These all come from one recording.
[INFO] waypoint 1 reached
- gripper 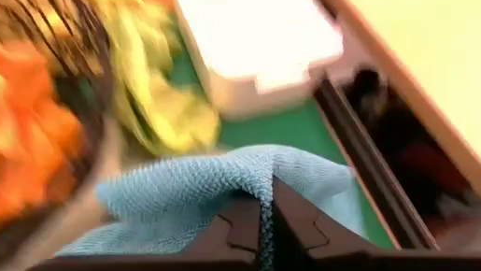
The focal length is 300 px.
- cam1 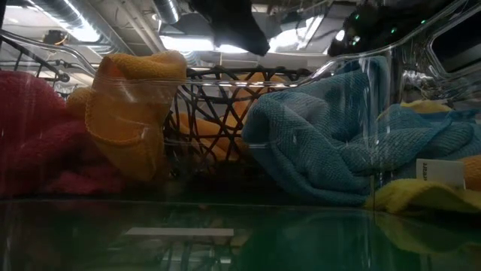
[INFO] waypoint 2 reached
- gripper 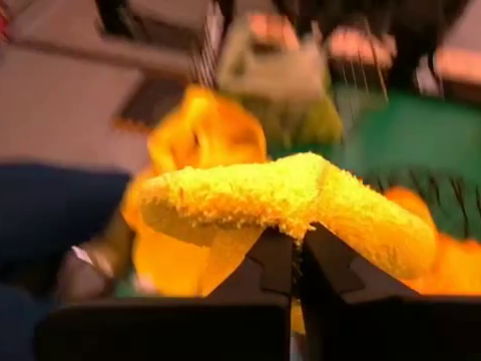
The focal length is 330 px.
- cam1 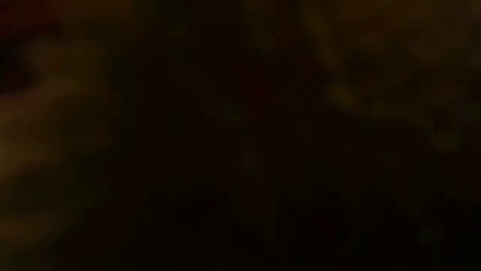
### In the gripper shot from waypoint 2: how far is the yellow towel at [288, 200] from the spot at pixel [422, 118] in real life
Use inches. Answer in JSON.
{"estimate_in": 23.9}

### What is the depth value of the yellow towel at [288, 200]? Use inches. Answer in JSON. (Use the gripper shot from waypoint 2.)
{"estimate_in": 3.8}

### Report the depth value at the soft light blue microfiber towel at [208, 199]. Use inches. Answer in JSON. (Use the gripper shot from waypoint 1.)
{"estimate_in": 3.8}

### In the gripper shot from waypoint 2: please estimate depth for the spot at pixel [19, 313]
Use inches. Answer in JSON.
{"estimate_in": 20.0}

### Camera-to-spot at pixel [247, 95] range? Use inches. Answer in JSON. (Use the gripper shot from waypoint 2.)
{"estimate_in": 19.7}

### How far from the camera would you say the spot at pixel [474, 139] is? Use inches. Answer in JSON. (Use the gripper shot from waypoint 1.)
{"estimate_in": 13.5}

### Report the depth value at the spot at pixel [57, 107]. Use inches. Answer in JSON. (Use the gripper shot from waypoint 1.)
{"estimate_in": 10.6}

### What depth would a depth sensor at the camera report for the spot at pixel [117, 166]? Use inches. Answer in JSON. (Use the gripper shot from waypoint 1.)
{"estimate_in": 8.9}

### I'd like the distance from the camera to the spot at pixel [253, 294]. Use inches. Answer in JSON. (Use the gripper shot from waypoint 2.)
{"estimate_in": 2.3}

